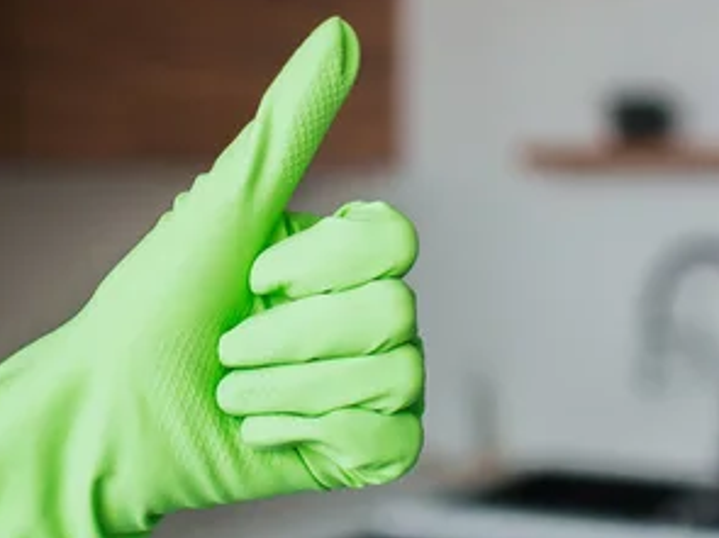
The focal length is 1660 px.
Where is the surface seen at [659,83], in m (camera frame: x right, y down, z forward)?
(0.58, -0.36, 3.21)

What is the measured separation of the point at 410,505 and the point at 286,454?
2019 mm

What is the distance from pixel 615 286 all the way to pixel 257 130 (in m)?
2.55

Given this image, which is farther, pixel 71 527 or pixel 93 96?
pixel 93 96

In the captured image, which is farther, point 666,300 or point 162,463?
point 666,300

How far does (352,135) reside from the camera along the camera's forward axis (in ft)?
10.4

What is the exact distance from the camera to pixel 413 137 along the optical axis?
3.44m

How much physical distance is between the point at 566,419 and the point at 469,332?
272 millimetres

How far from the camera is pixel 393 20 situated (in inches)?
132

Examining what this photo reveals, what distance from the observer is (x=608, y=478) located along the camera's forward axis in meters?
3.13

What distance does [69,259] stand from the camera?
276 centimetres

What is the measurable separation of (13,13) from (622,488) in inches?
57.4

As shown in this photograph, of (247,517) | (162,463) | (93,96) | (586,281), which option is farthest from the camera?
(586,281)

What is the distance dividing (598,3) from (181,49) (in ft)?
3.44

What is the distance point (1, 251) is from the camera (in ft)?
8.61

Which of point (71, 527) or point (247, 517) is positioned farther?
point (247, 517)

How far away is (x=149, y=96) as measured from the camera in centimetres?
247

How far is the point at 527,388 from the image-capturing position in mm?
3370

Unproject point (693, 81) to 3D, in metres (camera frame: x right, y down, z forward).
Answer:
(0.64, -0.36, 3.18)

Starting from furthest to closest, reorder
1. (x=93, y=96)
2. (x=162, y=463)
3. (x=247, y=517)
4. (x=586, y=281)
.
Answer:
1. (x=586, y=281)
2. (x=247, y=517)
3. (x=93, y=96)
4. (x=162, y=463)

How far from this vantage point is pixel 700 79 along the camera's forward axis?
10.4ft

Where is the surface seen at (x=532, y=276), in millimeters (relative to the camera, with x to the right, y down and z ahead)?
(349, 15, 3346)

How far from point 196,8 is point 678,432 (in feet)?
4.29
